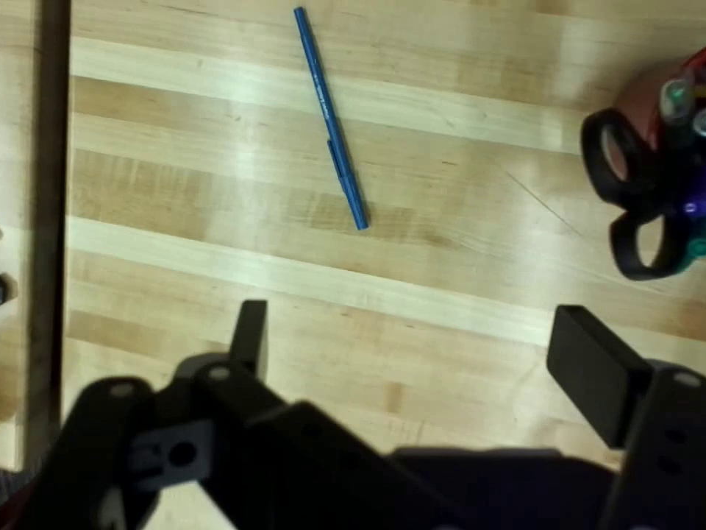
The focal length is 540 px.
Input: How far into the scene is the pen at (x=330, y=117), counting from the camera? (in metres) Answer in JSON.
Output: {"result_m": 0.358}
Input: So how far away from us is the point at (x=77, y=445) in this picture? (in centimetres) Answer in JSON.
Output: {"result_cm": 8.8}
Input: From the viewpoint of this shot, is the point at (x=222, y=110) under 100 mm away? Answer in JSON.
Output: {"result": false}
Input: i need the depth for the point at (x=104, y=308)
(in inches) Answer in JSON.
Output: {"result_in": 16.6}
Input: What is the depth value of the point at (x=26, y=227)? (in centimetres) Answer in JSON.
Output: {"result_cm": 40.6}
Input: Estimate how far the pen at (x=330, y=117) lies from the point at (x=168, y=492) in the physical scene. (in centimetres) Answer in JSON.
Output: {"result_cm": 34.6}
